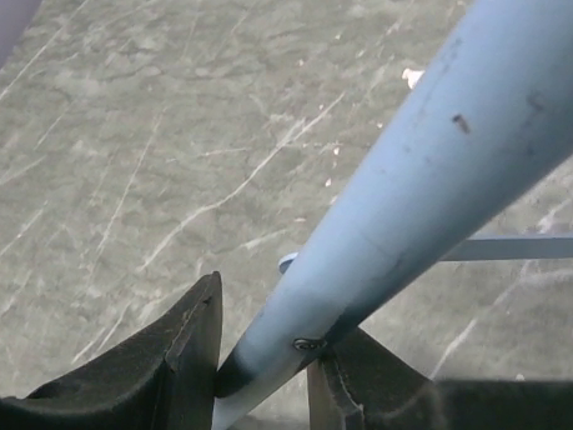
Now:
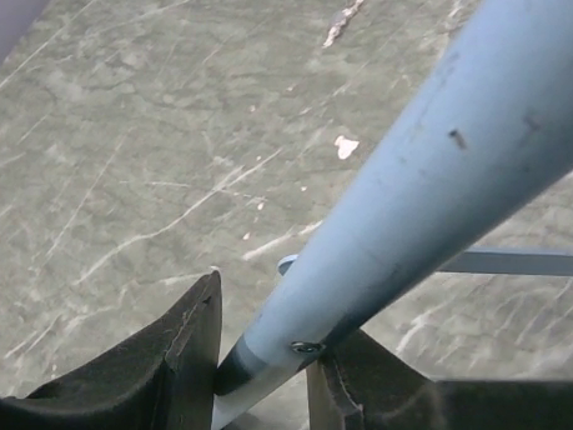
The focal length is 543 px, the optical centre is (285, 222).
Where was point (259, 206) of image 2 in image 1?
[334, 152]
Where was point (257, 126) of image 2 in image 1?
[311, 78]
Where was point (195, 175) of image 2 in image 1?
[253, 137]
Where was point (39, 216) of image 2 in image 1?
[79, 214]
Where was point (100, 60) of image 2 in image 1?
[112, 51]
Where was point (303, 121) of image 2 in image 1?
[362, 64]
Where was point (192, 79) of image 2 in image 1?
[224, 48]
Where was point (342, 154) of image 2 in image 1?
[412, 85]
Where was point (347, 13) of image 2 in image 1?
out of view
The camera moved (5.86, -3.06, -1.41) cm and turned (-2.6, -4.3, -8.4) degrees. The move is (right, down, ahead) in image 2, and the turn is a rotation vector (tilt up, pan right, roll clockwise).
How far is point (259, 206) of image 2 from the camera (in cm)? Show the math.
Match in image 1: (334, 152)
Lens distortion: small
Corrected for the turn = (334, 152) rotated by (2.6, 4.3, 8.4) degrees = (388, 137)
Disparity in x = 388 - 259 = 129 px
Pixels from centre = 388 - 285 = 103 px
Depth = (focal length * move right - pixels from centre * move ahead) / disparity = (543 * 5.86 - 103 * (-1.41)) / 129 = (3181.98 - (-145.23)) / 129 = 3327.21 / 129 = 25.8 cm
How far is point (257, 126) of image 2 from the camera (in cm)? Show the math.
Match in image 1: (311, 78)
Lens distortion: small
Corrected for the turn = (311, 78) rotated by (2.6, 4.3, 8.4) degrees = (376, 59)
Disparity in x = 376 - 257 = 119 px
Pixels from centre = 376 - 285 = 91 px
Depth = (focal length * move right - pixels from centre * move ahead) / disparity = (543 * 5.86 - 91 * (-1.41)) / 119 = (3181.98 - (-128.31)) / 119 = 3310.29 / 119 = 27.8 cm
